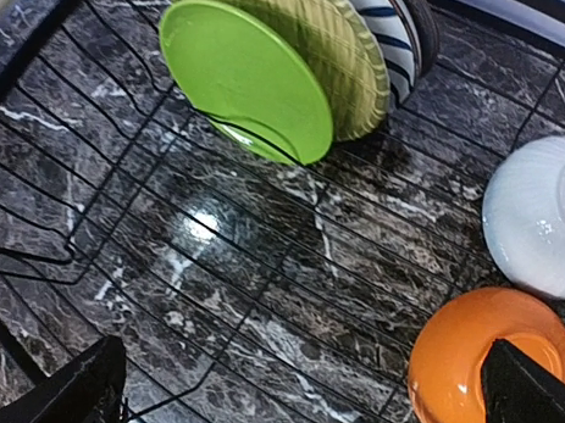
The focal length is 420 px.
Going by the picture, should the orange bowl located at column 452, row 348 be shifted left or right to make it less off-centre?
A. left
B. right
A
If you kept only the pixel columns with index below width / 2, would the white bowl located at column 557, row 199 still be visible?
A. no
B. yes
A
